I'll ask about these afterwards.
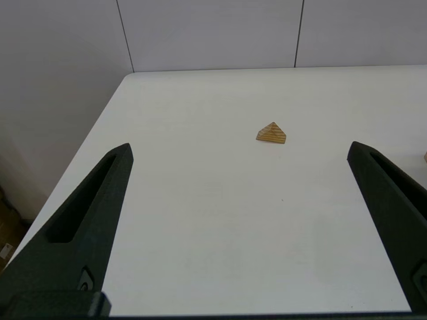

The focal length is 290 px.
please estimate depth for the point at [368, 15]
60.8 cm.
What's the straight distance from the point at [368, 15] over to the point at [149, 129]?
Around 52.7 cm.
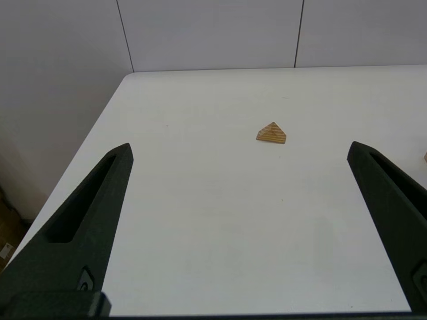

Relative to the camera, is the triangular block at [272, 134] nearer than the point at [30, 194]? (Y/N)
Y.
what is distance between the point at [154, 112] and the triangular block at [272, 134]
They're about 23.7 cm apart.
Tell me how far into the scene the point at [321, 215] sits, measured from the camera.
The depth is 35.5 cm.
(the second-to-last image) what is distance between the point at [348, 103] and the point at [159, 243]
roughly 44.9 cm
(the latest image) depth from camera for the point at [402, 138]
46.4 cm, roughly.
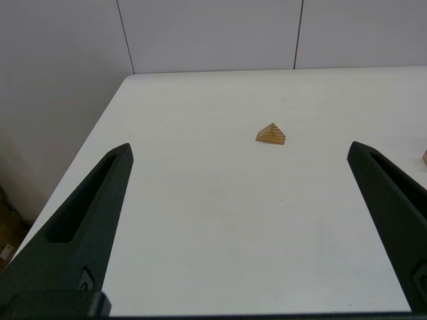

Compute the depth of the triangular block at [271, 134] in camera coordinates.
Estimated at 48.0 cm.
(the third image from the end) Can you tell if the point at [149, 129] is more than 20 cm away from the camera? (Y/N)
Y.
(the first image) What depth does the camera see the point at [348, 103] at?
That's 55.8 cm.
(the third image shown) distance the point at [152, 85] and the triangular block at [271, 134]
Best guess: 32.9 cm.
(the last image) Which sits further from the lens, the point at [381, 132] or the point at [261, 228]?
My answer is the point at [381, 132].
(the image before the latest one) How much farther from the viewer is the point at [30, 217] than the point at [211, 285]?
It's 96.7 cm farther away.
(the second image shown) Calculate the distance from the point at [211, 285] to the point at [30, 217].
About 125.5 cm, straight-line.
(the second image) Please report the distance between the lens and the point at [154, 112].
The camera is 56.8 cm from the point at [154, 112].
